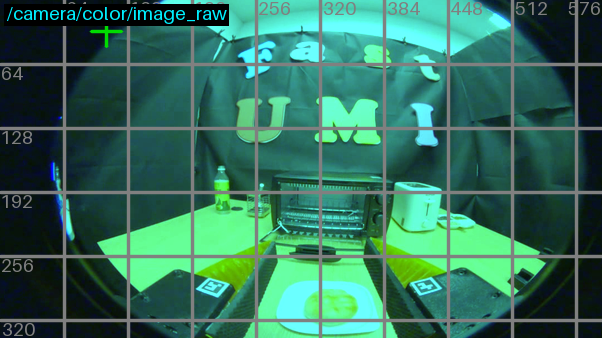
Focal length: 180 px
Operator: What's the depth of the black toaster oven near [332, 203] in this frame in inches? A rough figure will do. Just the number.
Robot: 26
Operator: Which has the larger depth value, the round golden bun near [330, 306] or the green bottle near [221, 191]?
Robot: green bottle
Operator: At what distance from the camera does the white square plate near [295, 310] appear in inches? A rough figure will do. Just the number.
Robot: 7
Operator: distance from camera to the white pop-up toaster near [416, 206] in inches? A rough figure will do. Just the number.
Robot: 18
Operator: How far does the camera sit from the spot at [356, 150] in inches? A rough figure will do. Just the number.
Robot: 35
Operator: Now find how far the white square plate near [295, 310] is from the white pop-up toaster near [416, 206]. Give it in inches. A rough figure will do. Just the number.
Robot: 18
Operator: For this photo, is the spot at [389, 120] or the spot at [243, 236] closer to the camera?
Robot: spot at [243, 236]
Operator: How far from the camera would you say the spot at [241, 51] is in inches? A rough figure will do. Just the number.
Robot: 39
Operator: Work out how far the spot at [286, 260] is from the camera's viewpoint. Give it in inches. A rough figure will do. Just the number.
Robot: 14
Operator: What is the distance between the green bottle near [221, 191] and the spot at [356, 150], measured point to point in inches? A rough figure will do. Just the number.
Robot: 26
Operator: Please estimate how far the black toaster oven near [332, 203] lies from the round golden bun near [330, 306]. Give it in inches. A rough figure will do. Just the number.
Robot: 20
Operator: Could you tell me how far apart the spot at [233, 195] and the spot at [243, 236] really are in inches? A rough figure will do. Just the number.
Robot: 20
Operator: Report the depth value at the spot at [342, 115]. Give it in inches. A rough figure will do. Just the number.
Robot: 36
